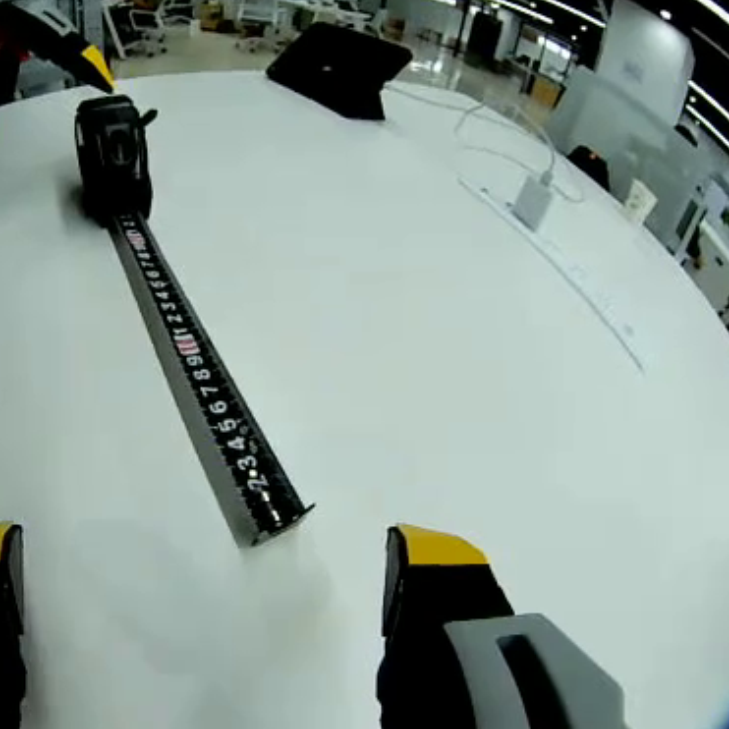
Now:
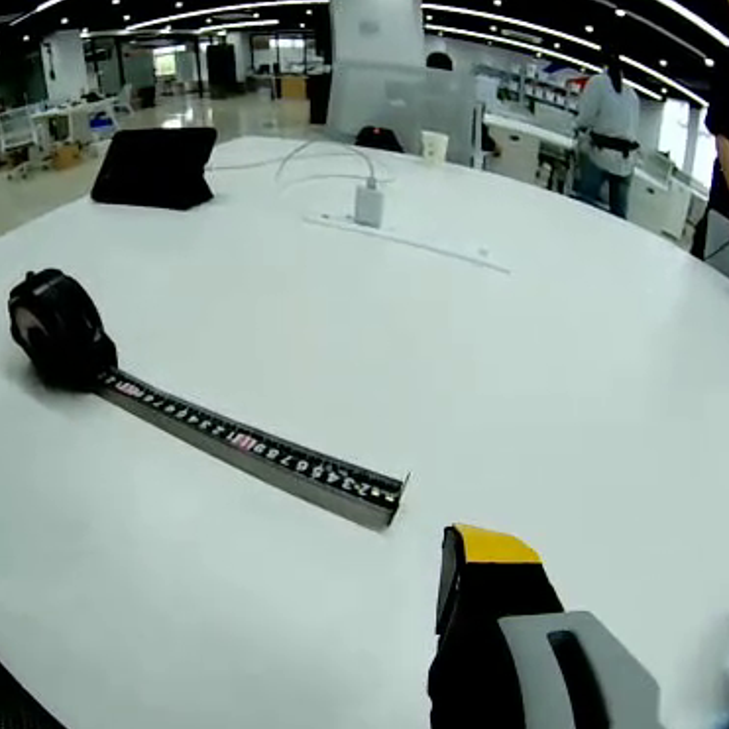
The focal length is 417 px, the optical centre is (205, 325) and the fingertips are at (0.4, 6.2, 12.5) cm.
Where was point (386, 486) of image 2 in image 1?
[283, 500]
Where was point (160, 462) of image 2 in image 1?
[104, 319]
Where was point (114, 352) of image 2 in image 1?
[149, 200]
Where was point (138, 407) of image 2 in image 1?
[129, 258]
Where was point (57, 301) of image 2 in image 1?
[104, 121]
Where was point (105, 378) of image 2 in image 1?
[125, 220]
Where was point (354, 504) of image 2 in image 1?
[233, 494]
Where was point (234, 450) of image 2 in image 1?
[172, 347]
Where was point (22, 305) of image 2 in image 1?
[82, 119]
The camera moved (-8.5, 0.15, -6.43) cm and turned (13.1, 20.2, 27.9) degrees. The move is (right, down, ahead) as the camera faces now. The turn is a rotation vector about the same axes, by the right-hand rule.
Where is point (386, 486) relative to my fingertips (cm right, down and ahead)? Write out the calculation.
Match in image 1: (283, 500)
Lens distortion: too large to triangulate
Estimated depth ≈ 20.6 cm
Right of the camera ≈ 10.1 cm
Down from the camera ≈ 9.1 cm
From the fingertips = (right, down, depth) - fingertips = (10.1, 9.1, 20.6) - (0.4, 6.2, 12.5) = (9.7, 2.9, 8.1) cm
If I closed now, would that point be between the fingertips? no
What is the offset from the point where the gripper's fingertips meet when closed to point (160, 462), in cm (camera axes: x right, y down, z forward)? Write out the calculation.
Match in image 1: (104, 319)
Lens distortion: small
With the camera's turn undone = (104, 319) rotated by (-13.1, -20.2, -27.9) degrees = (-39, 519)
Parallax in x = -39 - 160 = -199 px
Pixels from centre = -39 - 205 = -244 px
Depth = (focal length · move right - pixels from centre · move ahead) / parallax = (417 · (-8.5) - (-244) · (-6.43)) / (-199) = (-3544.5 - 1568.92) / (-199) = -5113.42 / (-199) = 25.7 cm
Right of the camera ≈ -2.9 cm
Down from the camera ≈ 8.8 cm
From the fingertips = (right, down, depth) - fingertips = (-2.9, 8.8, 25.7) - (0.4, 6.2, 12.5) = (-3.3, 2.6, 13.2) cm
If I closed now, would that point be between the fingertips? no
